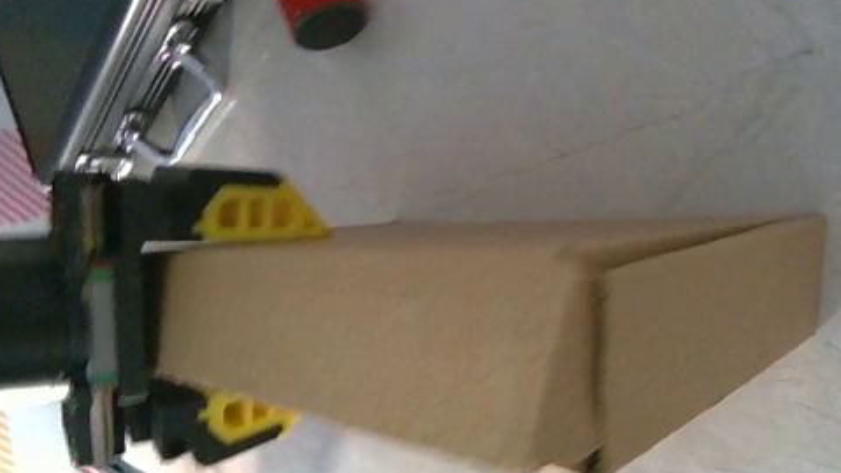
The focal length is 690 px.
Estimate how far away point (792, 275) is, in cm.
20.0
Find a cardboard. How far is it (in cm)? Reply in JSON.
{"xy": [510, 345], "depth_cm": 12.5}
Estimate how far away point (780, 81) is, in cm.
22.4
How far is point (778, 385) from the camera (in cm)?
24.0
